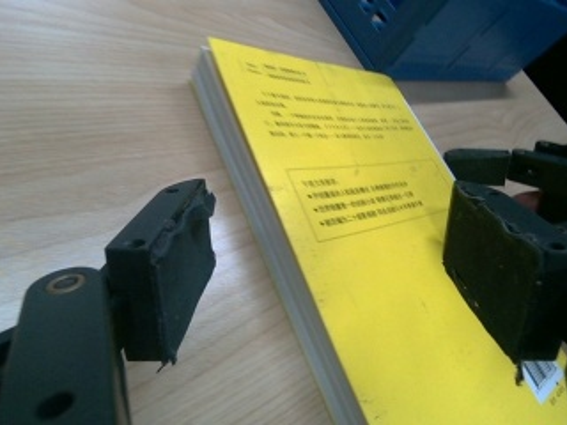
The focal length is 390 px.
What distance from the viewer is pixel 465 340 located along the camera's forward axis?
6.46 inches

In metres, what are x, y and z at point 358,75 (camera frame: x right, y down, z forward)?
(0.048, -0.087, 0.241)

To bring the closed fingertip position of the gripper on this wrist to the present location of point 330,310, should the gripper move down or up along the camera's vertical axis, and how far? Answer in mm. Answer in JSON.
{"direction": "down", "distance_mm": 40}

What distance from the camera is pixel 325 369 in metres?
0.140

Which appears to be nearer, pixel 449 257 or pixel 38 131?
pixel 449 257

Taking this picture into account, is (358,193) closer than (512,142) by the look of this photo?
Yes

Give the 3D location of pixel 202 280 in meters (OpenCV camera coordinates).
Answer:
(-0.020, 0.017, 0.100)

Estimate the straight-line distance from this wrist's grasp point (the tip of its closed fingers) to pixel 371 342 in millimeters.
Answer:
66

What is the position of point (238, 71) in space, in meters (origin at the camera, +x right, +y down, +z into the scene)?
(-0.020, -0.064, 0.175)

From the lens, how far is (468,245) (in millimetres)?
92

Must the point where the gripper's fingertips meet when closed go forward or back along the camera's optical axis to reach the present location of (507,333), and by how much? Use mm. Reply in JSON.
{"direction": "back", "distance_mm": 31}

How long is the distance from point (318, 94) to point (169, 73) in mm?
75

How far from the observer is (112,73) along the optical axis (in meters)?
0.174

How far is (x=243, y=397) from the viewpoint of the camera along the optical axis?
13.1 cm

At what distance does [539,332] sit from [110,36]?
0.662 ft

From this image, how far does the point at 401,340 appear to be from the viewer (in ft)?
0.484

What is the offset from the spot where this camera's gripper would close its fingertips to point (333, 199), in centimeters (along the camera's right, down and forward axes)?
(1.2, -0.1, 6.2)

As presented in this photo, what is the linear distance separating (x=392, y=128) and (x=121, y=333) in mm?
197

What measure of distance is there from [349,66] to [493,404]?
0.226 meters

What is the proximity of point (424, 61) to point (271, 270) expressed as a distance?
0.223 meters

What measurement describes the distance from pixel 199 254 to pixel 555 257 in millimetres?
76

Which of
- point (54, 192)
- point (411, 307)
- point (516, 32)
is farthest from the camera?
point (516, 32)

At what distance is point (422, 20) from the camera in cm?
24.5

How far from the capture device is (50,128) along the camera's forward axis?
14.8 centimetres

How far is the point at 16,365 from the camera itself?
0.056 metres

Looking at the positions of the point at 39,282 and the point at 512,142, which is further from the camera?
the point at 512,142

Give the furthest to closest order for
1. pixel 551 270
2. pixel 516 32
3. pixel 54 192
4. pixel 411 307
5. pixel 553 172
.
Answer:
pixel 516 32 → pixel 553 172 → pixel 411 307 → pixel 54 192 → pixel 551 270
